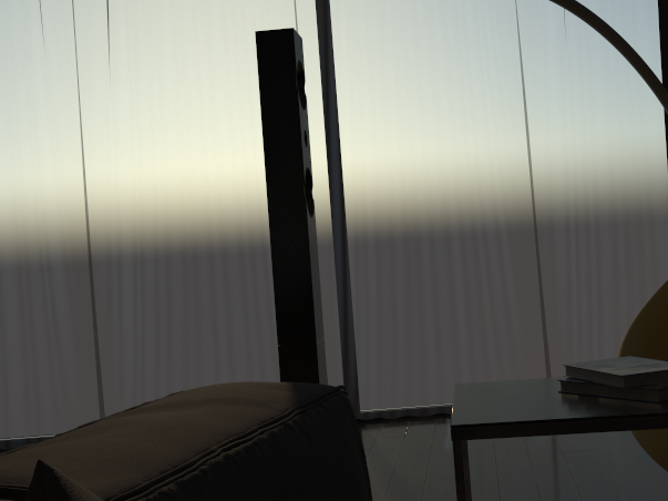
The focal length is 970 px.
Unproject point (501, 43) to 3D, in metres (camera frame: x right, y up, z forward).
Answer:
(0.83, 1.03, 4.78)

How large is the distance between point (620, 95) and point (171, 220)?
7.56ft

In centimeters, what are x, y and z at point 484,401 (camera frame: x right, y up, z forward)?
(27, -27, 175)

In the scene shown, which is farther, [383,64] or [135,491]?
[383,64]

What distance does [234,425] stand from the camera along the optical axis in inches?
45.6

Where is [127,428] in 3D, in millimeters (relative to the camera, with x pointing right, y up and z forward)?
(-229, -198, 1110)

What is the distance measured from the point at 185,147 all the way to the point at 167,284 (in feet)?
2.21

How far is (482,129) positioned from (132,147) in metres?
1.74

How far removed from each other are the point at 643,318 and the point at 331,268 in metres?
1.88

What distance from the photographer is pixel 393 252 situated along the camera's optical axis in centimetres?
475

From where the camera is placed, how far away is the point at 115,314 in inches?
190

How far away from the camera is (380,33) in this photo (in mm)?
4744

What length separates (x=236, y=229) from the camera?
485 centimetres

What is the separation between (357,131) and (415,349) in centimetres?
111

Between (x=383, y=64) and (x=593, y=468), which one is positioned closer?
(x=593, y=468)

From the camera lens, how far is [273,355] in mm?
4839

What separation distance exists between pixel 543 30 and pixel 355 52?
95 cm

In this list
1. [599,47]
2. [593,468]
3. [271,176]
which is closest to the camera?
[271,176]

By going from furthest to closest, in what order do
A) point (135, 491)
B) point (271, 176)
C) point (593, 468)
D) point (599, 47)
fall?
point (599, 47)
point (593, 468)
point (271, 176)
point (135, 491)

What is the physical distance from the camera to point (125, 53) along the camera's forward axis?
4863 mm

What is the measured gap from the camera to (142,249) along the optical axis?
482 cm

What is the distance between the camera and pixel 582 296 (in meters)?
4.76
